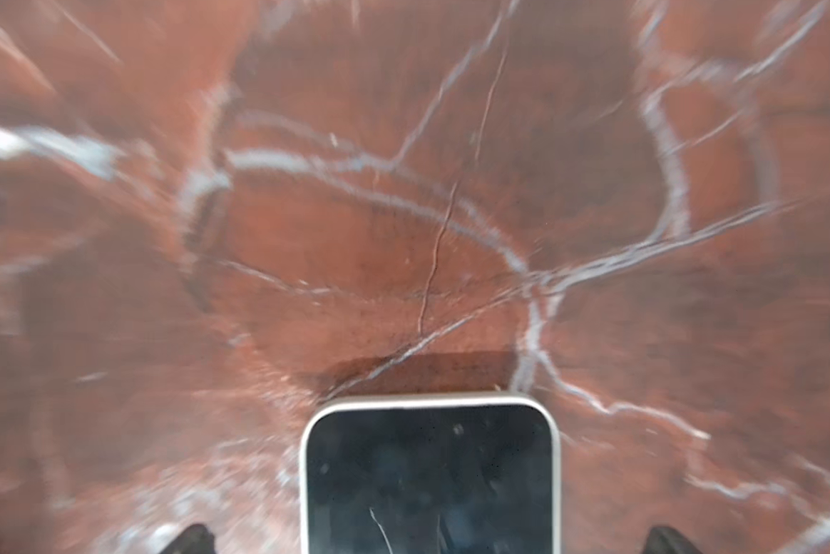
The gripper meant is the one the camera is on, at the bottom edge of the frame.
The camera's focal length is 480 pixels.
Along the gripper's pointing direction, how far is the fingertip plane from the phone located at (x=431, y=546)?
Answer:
28 millimetres.
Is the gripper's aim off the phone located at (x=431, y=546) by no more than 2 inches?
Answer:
Yep.
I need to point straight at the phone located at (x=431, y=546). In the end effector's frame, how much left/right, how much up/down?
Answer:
Right: 4 millimetres / down: 39 millimetres.
